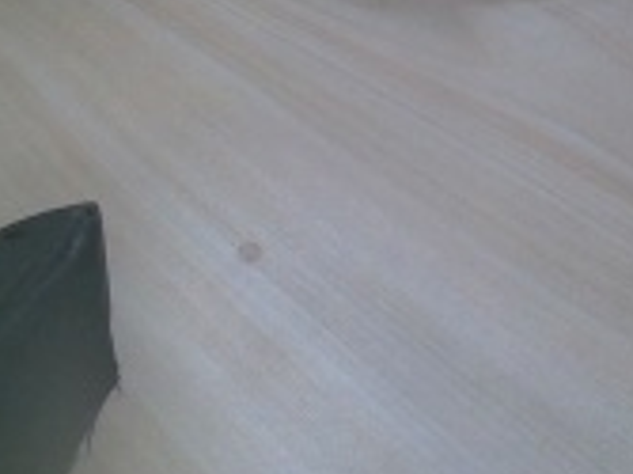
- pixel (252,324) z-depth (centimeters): 19.4
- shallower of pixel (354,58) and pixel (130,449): pixel (130,449)
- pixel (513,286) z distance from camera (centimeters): 18.9
